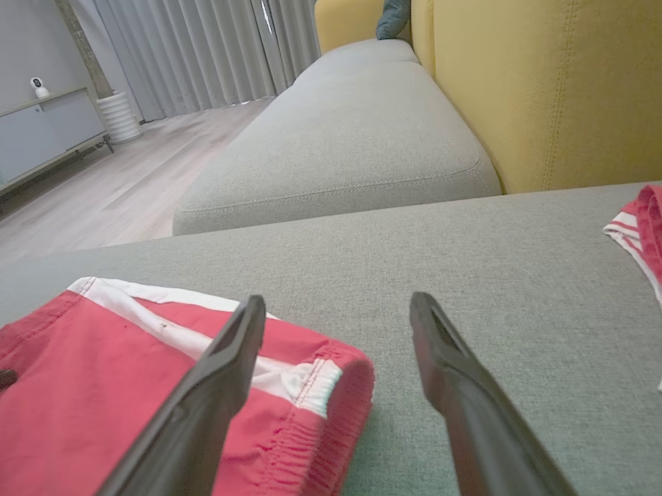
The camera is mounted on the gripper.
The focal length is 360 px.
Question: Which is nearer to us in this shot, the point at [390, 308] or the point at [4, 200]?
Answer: the point at [390, 308]

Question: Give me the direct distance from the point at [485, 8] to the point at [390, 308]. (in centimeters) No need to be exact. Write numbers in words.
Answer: sixty-three centimetres

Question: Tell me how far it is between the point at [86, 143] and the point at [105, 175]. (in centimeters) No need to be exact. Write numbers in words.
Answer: fifty-four centimetres

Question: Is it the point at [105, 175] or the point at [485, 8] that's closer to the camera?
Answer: the point at [485, 8]

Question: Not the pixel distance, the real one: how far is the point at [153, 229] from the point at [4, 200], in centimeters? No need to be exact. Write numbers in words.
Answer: one hundred seventy-eight centimetres

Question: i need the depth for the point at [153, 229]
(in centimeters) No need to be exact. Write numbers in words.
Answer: one hundred forty-five centimetres

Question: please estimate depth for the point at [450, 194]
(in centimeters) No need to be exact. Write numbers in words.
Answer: fifty-four centimetres

